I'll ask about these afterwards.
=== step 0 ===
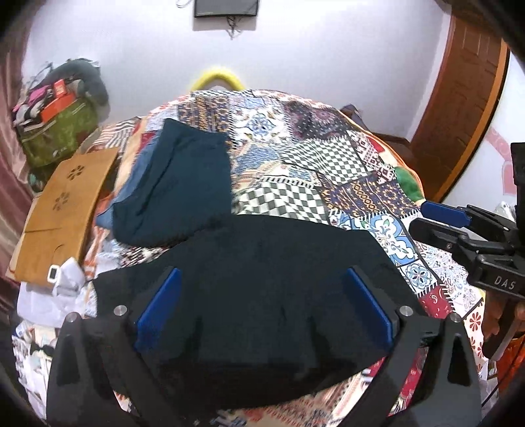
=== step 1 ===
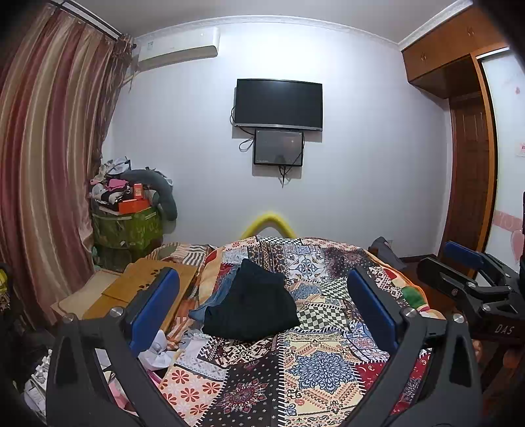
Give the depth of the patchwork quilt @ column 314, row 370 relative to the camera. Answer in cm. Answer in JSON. {"estimate_cm": 28.5}
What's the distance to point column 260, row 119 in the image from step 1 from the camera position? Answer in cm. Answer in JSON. {"estimate_cm": 149.9}
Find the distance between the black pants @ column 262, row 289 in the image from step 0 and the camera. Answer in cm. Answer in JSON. {"estimate_cm": 21.0}
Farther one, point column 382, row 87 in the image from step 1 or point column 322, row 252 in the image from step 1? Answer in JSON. {"estimate": "point column 382, row 87 in the image from step 1"}
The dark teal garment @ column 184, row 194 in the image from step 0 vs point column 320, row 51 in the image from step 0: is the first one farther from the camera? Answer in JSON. {"estimate": false}
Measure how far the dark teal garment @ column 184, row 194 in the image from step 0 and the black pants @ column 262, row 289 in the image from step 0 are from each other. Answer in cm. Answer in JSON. {"estimate_cm": 26.9}
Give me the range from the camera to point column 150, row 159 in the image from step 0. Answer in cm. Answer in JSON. {"estimate_cm": 40.8}
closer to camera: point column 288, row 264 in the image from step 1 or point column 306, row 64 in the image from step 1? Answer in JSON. {"estimate": "point column 288, row 264 in the image from step 1"}
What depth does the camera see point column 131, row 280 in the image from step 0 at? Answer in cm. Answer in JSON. {"estimate_cm": 23.3}
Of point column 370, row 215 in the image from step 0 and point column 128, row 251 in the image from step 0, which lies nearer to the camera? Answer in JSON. {"estimate": "point column 128, row 251 in the image from step 0"}
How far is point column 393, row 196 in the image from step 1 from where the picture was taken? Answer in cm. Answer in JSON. {"estimate_cm": 169.9}
